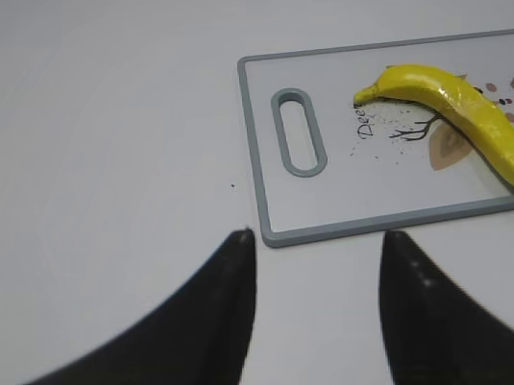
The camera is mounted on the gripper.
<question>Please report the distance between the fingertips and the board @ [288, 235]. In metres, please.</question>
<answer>0.252</answer>
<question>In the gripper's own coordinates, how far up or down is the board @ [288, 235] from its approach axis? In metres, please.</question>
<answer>0.125 down</answer>
